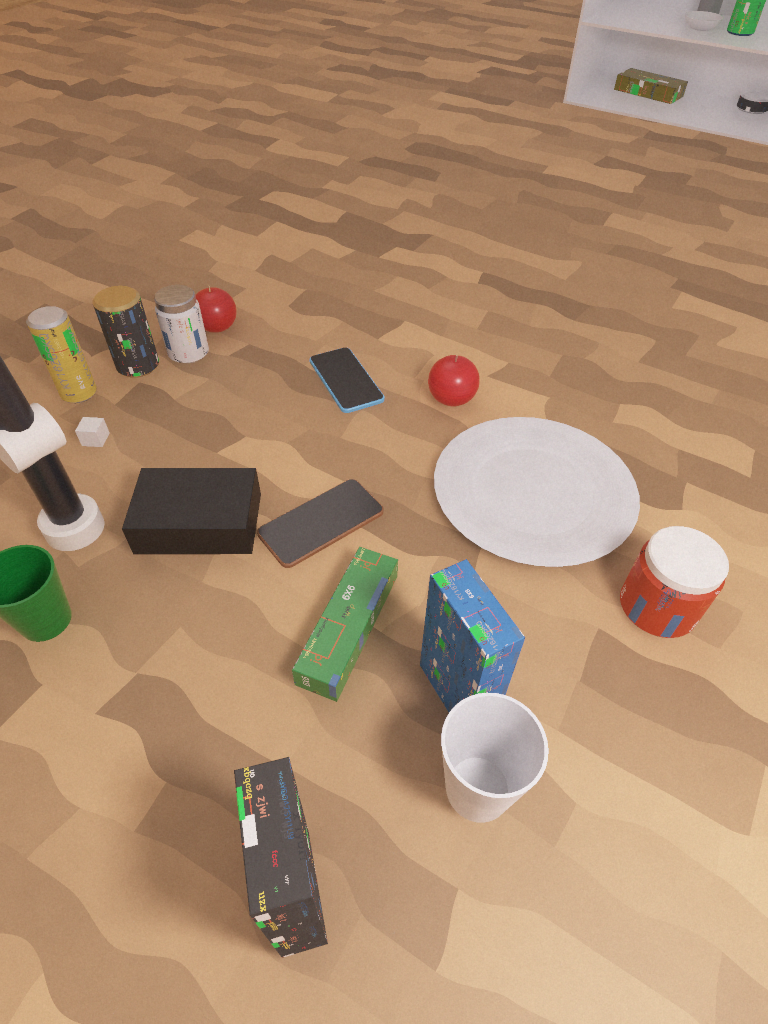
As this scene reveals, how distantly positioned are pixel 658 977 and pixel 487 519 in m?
0.481

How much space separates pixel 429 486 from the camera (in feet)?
2.869

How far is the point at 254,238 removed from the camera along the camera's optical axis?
4.299 ft

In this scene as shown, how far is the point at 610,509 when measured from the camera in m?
0.838

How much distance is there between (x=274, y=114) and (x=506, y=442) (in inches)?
53.49

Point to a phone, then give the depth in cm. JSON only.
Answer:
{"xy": [319, 523], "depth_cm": 81.9}

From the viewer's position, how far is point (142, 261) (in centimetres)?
124.6

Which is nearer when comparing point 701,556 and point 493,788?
point 493,788

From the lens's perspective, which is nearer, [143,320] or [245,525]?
[245,525]

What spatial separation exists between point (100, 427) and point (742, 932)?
2.974 ft

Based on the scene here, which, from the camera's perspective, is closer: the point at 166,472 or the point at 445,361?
the point at 166,472

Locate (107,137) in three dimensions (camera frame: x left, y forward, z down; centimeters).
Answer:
(69.0, 163.8, -93.4)

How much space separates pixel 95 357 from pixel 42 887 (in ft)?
2.517

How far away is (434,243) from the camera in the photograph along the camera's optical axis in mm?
1307

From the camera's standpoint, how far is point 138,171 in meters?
1.509

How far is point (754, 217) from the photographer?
4.589 feet

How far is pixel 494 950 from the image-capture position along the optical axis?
21.13 inches

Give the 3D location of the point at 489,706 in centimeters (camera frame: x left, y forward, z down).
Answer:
(-9.2, 57.3, 17.0)
